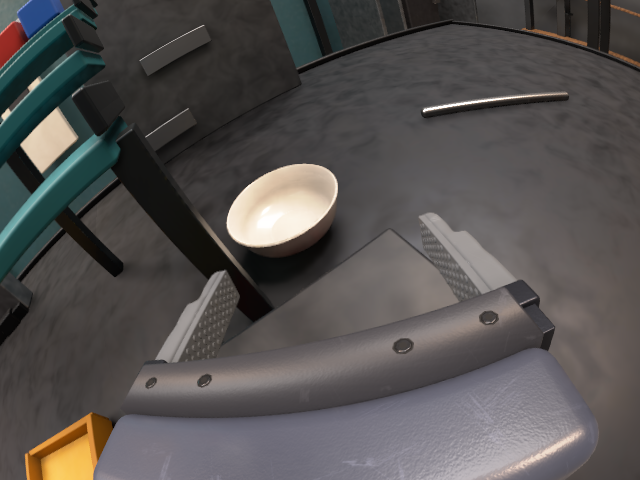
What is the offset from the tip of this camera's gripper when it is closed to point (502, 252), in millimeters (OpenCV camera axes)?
(176, 1, 82)

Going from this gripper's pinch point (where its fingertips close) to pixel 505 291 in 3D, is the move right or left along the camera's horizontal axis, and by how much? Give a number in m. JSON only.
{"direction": "right", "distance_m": 0.044}

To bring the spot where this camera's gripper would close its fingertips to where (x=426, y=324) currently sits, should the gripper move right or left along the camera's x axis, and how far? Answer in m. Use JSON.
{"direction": "right", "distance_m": 0.023}

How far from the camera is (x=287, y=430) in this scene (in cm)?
4.5

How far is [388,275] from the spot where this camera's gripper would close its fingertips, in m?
0.063

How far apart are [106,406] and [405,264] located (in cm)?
38.3

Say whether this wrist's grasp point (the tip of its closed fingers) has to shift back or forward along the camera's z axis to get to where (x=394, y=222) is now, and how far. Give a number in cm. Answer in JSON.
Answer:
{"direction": "forward", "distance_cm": 15.0}

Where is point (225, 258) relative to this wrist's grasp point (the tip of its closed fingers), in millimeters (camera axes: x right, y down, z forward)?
(-71, 3, 45)

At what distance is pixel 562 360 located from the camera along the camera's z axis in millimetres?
155

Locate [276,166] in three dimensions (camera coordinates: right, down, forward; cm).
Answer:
(-7.3, -12.3, 46.2)

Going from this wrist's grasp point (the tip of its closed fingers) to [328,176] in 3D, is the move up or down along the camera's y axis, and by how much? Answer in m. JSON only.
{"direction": "up", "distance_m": 0.083}

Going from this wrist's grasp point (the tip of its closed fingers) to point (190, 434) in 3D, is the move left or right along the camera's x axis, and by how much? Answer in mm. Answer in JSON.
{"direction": "left", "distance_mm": 30}

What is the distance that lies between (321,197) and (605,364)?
0.351 metres

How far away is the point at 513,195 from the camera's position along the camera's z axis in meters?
0.276

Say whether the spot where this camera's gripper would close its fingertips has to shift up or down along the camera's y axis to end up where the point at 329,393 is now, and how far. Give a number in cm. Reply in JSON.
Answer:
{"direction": "down", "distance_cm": 2.0}

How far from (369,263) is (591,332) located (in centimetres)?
21.2

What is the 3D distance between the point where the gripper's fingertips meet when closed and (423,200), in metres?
0.205

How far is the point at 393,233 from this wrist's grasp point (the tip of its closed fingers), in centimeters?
8.5

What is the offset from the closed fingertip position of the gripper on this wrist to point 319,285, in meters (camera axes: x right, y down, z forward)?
(-0.002, 0.022, 0.051)

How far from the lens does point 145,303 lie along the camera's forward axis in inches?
13.45
